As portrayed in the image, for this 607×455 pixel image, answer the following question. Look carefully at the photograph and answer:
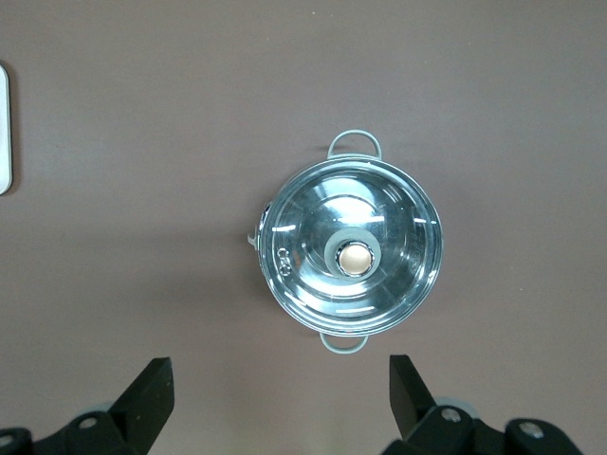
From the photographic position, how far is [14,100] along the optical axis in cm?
59.1

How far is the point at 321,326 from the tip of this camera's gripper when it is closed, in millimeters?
347

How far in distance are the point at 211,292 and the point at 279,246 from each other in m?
0.199

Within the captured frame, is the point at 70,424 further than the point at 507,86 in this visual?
No

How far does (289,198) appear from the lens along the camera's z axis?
0.515 meters

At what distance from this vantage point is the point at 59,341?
650 mm

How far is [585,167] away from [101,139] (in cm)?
79.3

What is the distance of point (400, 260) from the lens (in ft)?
1.809

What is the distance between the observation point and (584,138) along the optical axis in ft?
1.924

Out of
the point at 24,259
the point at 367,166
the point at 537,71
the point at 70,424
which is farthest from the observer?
the point at 24,259

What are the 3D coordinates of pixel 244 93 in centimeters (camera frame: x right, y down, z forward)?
(-9.9, -21.7, 58.6)

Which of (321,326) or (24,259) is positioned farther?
(24,259)

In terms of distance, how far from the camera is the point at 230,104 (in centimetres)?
58.9

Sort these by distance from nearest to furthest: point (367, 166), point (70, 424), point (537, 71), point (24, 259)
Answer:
point (70, 424) < point (367, 166) < point (537, 71) < point (24, 259)

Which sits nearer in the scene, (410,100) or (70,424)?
(70,424)

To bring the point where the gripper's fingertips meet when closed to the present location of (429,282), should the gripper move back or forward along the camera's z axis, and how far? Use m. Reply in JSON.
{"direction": "forward", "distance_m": 0.330}

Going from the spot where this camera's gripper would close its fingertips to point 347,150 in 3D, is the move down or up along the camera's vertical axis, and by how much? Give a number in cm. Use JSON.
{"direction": "up", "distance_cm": 18.7}

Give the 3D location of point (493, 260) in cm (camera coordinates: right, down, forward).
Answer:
(31.7, 5.3, 61.7)

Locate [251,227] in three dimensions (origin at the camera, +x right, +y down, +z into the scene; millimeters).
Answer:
(-91, -3, 617)

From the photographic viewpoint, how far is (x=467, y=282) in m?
0.623

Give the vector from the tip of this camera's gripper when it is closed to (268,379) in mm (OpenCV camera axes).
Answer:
(-55, 210, 490)

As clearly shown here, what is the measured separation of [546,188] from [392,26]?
36.3 centimetres

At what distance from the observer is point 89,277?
0.633m

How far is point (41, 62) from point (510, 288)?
859mm

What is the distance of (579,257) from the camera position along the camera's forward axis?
613mm

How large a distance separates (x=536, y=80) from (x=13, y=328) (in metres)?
0.980

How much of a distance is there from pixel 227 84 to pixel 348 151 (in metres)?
0.221
